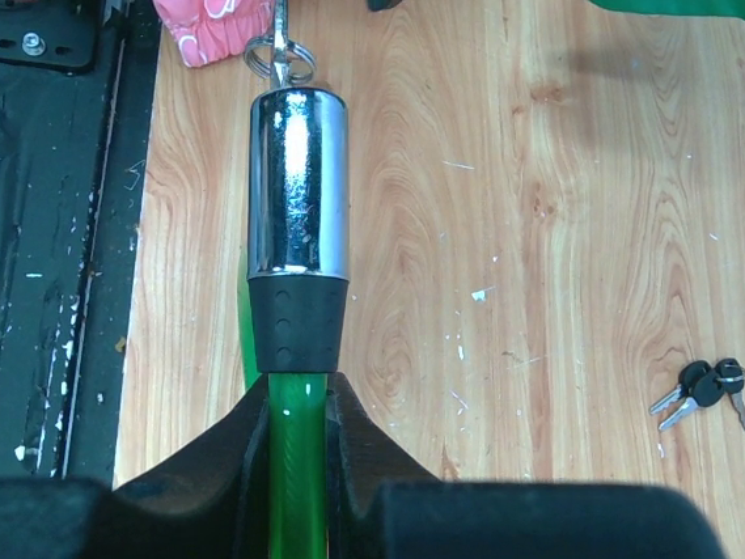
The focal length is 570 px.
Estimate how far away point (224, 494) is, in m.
0.070
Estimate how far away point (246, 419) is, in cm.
10.6
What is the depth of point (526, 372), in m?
0.373
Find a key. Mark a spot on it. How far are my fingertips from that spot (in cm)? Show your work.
Where the fingertips would meet: pixel (306, 385), depth: about 14.9 cm
Key: pixel (698, 367), depth: about 38.4 cm
Forward = object depth - fingertip depth = 38.4 - 14.9 = 23.5 cm
Right of the fingertips: about 26.0 cm
Down from the fingertips: about 1.9 cm
Total distance = sqrt(forward^2 + right^2 + down^2) = sqrt(23.5^2 + 26.0^2 + 1.9^2) = 35.1 cm
